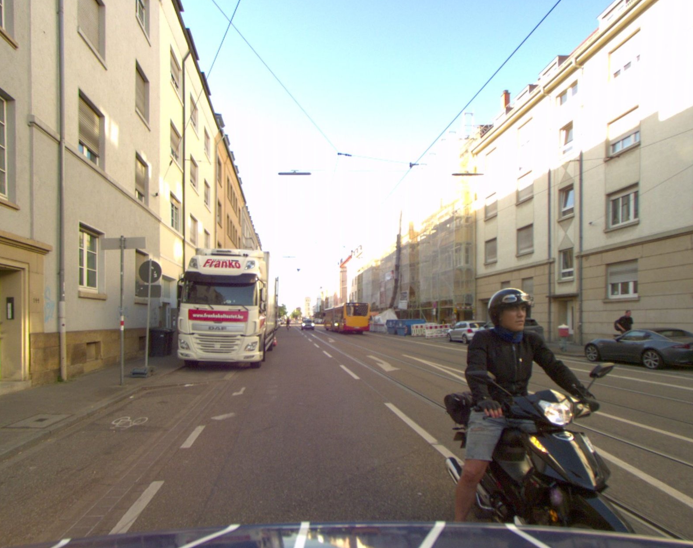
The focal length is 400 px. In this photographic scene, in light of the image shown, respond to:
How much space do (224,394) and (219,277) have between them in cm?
401

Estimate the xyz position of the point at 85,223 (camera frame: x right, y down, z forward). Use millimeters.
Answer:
(-6808, -1315, 9912)

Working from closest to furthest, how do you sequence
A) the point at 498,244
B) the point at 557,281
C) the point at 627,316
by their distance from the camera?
the point at 627,316
the point at 557,281
the point at 498,244

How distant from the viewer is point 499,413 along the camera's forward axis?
2573 millimetres

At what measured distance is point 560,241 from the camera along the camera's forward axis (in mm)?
23442

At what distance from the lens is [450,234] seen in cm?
3326

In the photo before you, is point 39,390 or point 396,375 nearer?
point 39,390

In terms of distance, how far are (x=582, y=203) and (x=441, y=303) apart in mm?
16198

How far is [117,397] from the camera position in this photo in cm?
731

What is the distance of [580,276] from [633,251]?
3182 millimetres

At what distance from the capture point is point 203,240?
24358mm

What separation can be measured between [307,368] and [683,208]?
15.3m

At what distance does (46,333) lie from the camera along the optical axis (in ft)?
26.1

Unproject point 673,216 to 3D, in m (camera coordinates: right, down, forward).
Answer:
(12.33, -2.02, 17.07)

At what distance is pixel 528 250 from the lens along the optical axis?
2655cm

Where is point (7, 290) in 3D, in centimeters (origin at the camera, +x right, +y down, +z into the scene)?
(-664, 30, 715)

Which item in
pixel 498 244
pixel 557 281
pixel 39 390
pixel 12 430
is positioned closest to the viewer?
pixel 12 430

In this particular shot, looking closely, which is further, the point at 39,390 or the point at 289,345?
the point at 289,345

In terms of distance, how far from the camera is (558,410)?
2458 mm

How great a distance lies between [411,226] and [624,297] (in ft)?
85.9

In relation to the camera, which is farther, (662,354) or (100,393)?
(662,354)

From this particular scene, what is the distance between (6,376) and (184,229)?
1341 centimetres

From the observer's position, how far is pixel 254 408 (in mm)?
7173
